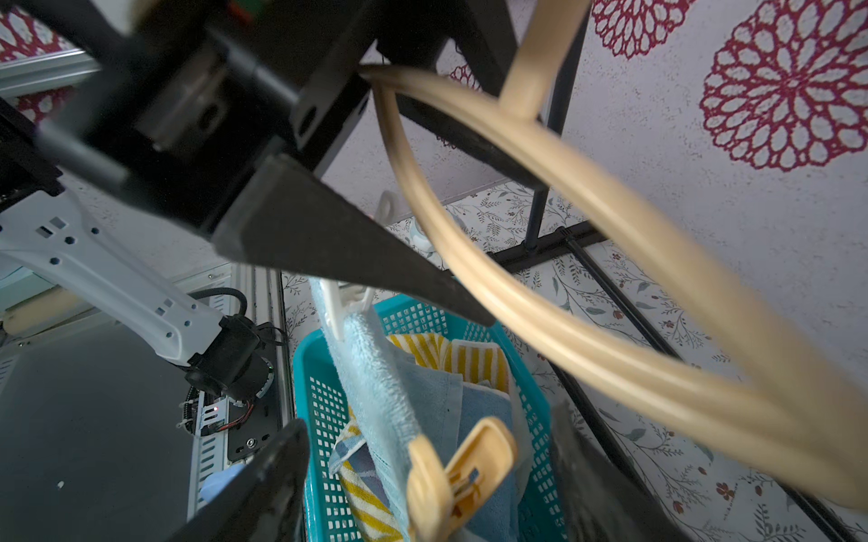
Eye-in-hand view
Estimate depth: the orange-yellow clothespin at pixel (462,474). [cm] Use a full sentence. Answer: In this image, the depth of the orange-yellow clothespin at pixel (462,474) is roughly 9.0 centimetres.
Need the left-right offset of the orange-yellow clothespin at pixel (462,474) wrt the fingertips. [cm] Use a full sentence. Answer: The TCP must translate sideways to align with the orange-yellow clothespin at pixel (462,474), by 0.9 centimetres right.
